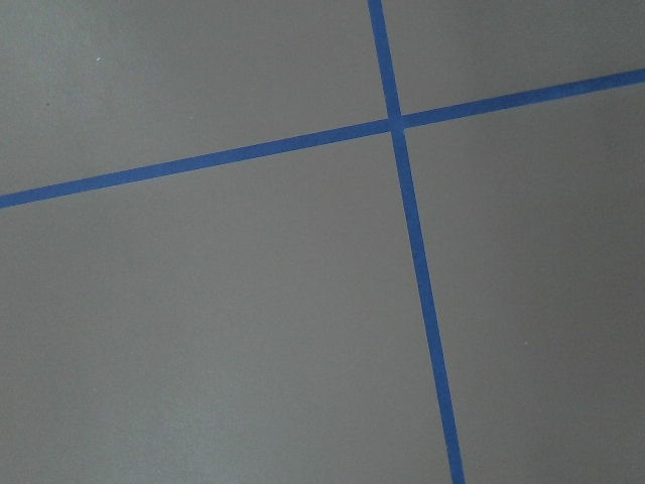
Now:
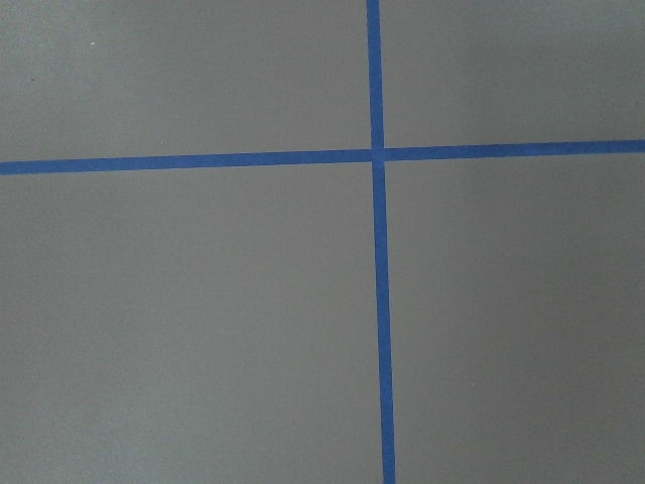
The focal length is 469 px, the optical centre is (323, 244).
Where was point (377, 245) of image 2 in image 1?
[408, 216]
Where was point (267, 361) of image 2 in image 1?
[314, 345]
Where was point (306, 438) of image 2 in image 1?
[364, 415]
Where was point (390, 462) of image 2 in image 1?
[451, 429]
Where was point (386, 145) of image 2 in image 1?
[403, 112]
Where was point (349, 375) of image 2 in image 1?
[397, 349]
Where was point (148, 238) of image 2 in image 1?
[181, 241]
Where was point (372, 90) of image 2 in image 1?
[380, 58]
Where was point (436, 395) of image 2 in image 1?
[489, 358]
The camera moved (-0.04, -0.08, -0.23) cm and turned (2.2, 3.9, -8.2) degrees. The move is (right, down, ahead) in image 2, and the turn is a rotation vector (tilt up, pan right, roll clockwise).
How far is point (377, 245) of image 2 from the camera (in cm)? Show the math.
Match in image 1: (408, 216)
Lens distortion: small
Corrected for the turn = (408, 216) rotated by (-2.2, -3.9, 8.2) degrees = (377, 244)
Disparity in y = 244 - 245 = -1 px, too small to triangulate
Depth ≈ 36.7 cm
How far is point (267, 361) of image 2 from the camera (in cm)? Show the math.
Match in image 1: (314, 345)
Lens distortion: small
Corrected for the turn = (314, 345) rotated by (-2.2, -3.9, 8.2) degrees = (266, 360)
Disparity in x = 266 - 267 = -1 px, too small to triangulate
Depth ≈ 36.9 cm
